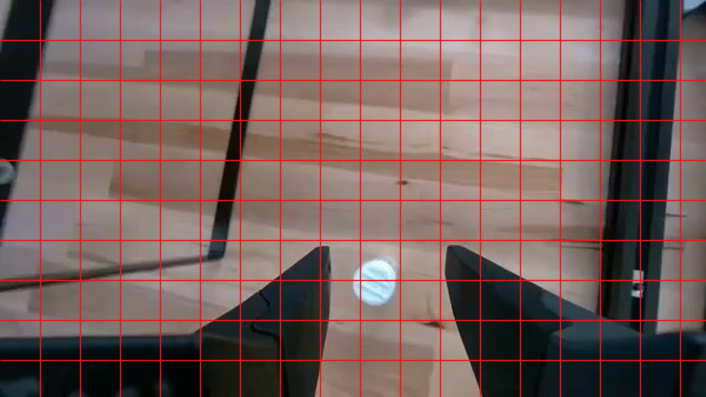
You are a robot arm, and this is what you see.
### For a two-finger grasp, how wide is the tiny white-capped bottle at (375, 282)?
2.8 cm

